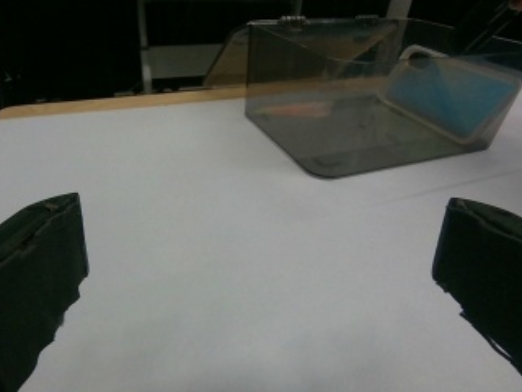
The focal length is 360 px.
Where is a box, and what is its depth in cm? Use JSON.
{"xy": [369, 98], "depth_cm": 27.0}
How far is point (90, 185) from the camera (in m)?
0.287
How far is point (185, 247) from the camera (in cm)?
23.3
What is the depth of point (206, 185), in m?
0.292
